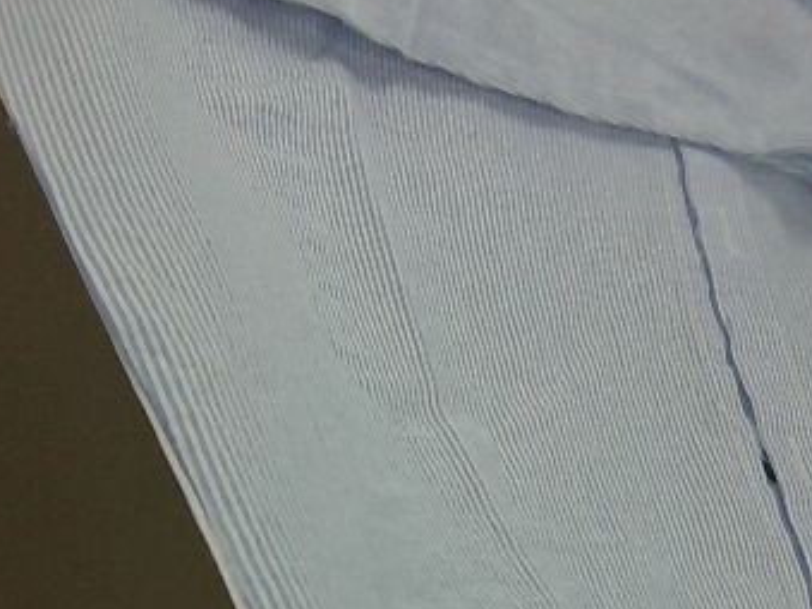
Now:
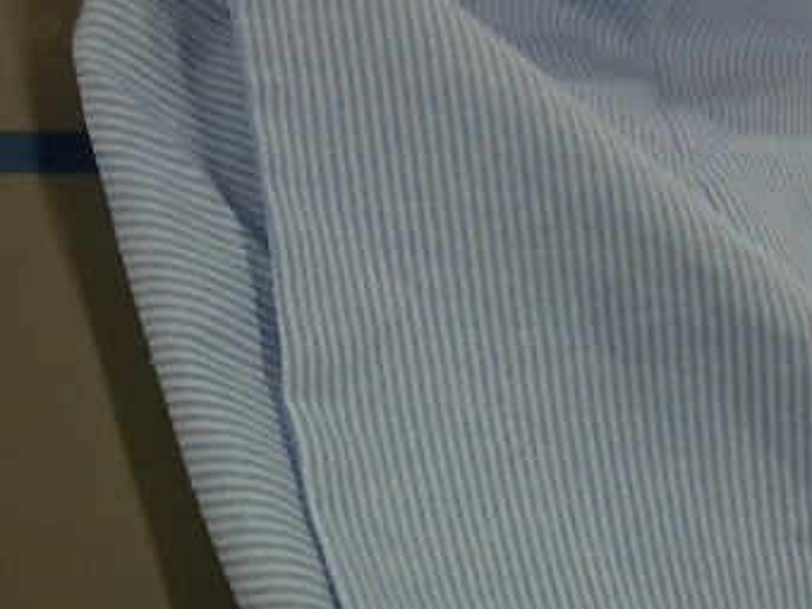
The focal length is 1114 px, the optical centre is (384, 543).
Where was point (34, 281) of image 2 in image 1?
out of view
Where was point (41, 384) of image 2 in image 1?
out of view
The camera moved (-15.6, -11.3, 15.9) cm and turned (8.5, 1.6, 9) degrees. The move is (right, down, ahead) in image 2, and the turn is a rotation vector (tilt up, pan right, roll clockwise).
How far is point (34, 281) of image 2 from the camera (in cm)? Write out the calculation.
In image 1: out of view, so can't triangulate
Depth by eye ≈ 20.7 cm
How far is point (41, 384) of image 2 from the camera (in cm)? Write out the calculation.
In image 1: out of view, so can't triangulate
Depth by eye ≈ 20.1 cm
